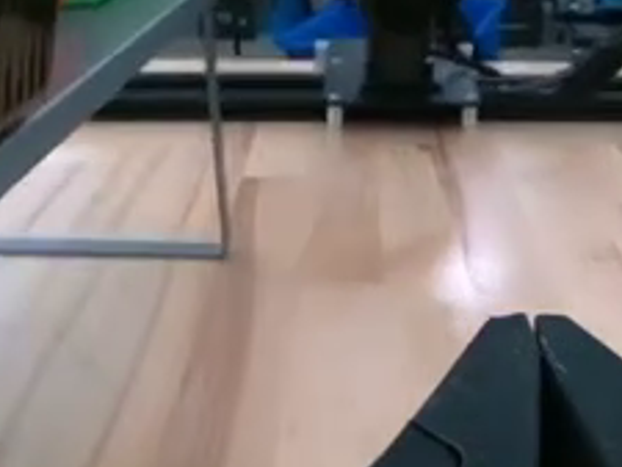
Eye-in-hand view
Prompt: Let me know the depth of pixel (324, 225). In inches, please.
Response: That's 21.9 inches.

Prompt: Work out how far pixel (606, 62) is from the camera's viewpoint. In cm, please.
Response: It's 70.9 centimeters away.

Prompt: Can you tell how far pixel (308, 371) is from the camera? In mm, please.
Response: About 415 millimeters.

